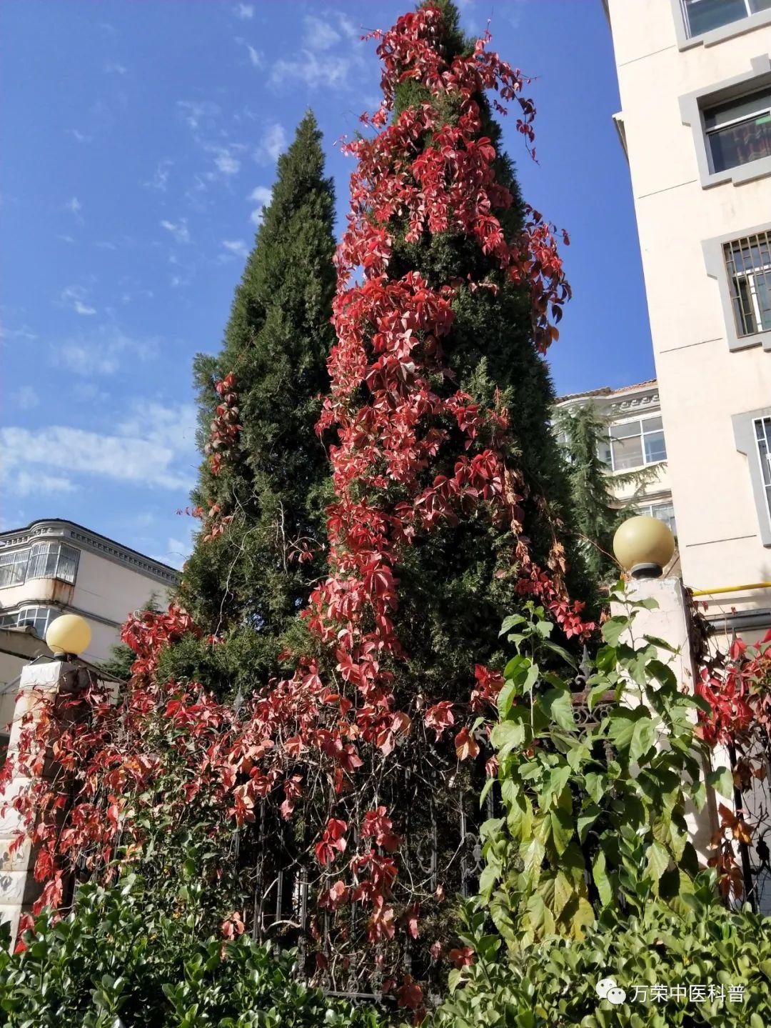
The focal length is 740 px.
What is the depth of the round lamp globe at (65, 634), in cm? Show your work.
Endpoints: (45, 635), (91, 635)
Actual span ≈ 33.2 cm
Apparent span = 91 − 45 = 46 px
Distance from the camera = focal length × actual span ÷ apparent span = 740 × 33.2 ÷ 46 = 534.1 cm
